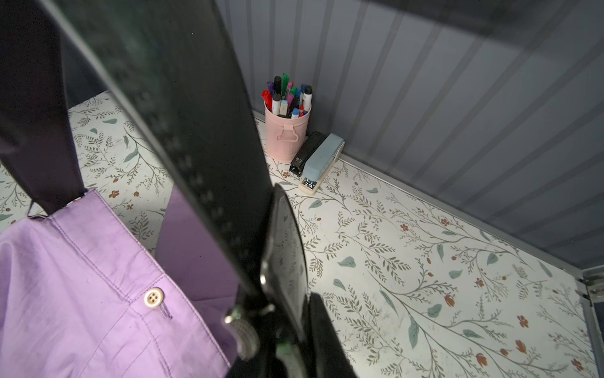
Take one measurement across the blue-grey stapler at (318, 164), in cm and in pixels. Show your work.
Actual span ≈ 14.0 cm
Edge pixels: (302, 190), (337, 136)
Apparent span = sqrt((337 - 302)^2 + (190 - 136)^2) = 64 px
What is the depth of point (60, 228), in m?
0.206
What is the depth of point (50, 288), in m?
0.200
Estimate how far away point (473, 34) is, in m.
0.292
